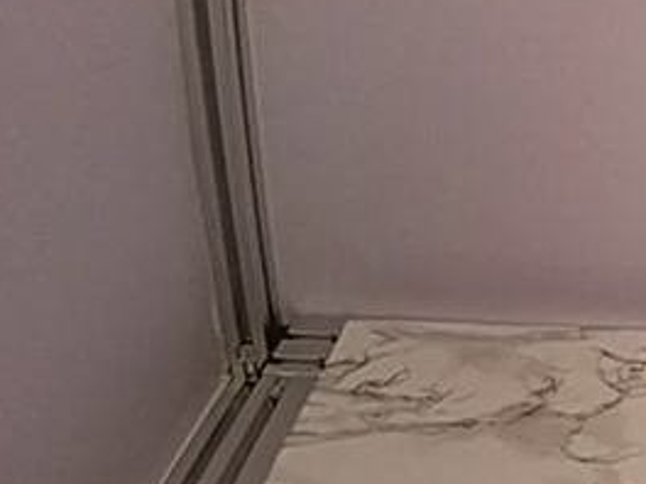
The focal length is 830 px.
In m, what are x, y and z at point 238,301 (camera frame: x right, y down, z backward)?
(-0.054, 0.038, -0.527)

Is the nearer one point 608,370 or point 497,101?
point 608,370

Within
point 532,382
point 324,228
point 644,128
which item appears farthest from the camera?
point 324,228

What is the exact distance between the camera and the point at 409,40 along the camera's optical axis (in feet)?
1.504

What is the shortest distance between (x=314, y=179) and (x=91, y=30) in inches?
6.91

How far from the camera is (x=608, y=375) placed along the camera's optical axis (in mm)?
409

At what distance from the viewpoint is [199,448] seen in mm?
451

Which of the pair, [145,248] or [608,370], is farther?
[145,248]

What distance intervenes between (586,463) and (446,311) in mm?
178

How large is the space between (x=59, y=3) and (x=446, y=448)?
0.883ft

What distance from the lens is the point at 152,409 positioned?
1.438 ft

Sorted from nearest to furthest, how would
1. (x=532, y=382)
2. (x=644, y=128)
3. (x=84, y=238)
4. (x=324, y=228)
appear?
1. (x=84, y=238)
2. (x=532, y=382)
3. (x=644, y=128)
4. (x=324, y=228)

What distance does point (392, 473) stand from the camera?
0.357m

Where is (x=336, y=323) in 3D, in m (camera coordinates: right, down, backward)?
(0.008, 0.052, -0.522)

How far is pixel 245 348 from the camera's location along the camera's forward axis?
528 millimetres

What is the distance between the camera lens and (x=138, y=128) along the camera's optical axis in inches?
16.99

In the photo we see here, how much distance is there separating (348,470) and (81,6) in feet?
0.815

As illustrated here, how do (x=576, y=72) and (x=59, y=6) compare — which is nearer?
(x=59, y=6)

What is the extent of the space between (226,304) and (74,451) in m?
0.182

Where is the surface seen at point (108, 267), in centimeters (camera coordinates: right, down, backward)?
(-10.6, 1.1, -40.1)

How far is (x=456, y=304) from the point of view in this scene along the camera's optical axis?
506mm

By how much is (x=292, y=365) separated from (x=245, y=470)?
0.105m

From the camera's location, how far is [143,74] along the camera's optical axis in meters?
0.434
